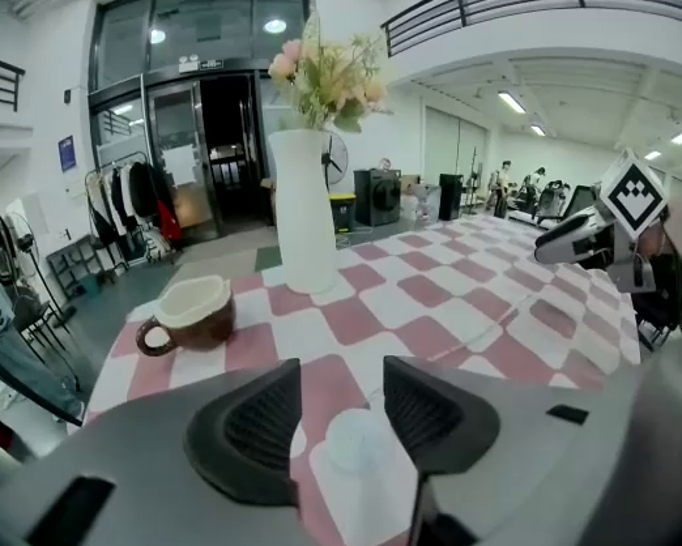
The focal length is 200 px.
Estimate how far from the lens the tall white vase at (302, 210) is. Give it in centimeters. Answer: 25.7 cm
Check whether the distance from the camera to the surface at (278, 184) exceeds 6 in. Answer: yes
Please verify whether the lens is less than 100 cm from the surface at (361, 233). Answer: no
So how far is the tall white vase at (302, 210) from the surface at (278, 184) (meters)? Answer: 0.049 m
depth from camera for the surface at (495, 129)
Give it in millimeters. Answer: 4125 mm
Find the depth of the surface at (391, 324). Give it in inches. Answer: 9.9 in
